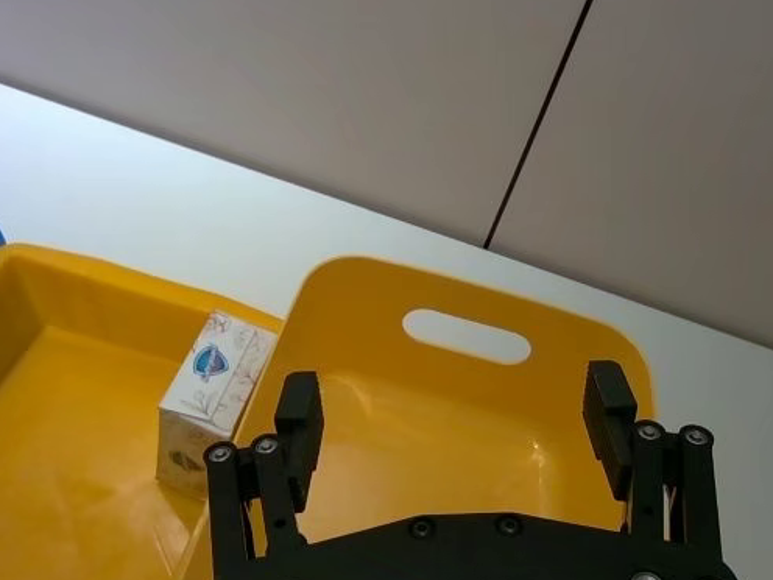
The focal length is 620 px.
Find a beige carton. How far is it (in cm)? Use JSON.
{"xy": [217, 396], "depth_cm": 27.9}
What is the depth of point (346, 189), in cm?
51.6
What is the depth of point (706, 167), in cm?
40.9
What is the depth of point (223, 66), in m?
0.458
